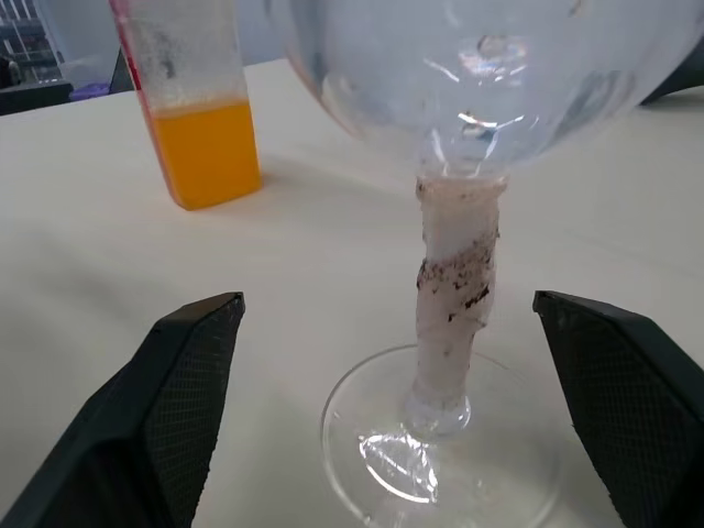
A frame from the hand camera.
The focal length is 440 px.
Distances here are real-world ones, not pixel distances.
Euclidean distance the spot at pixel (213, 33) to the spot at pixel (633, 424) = 25.2 cm
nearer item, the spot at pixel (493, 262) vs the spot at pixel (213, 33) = the spot at pixel (493, 262)
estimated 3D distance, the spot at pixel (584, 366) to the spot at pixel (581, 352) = 0.3 cm
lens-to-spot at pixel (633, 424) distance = 6.7 cm
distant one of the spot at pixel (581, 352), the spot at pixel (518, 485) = the spot at pixel (518, 485)
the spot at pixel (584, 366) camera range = 8.1 cm
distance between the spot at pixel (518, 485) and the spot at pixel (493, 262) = 6.1 cm
